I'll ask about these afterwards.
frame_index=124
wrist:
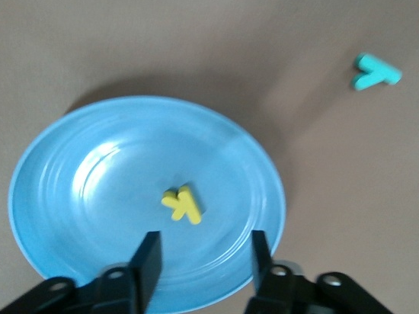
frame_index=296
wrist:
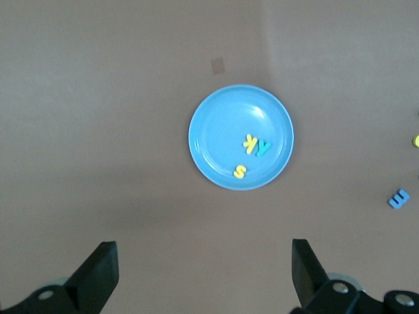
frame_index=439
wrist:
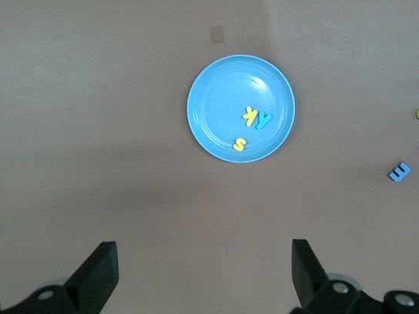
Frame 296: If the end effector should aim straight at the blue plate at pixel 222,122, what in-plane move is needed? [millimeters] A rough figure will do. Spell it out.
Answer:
right six millimetres, up forty-eight millimetres
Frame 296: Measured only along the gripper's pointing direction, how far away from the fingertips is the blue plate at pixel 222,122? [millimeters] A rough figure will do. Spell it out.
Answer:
four hundred twelve millimetres
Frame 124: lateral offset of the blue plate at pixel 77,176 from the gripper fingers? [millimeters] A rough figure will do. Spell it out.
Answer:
left ninety-eight millimetres
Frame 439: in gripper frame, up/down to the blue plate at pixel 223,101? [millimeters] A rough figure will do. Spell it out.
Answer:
up ninety millimetres
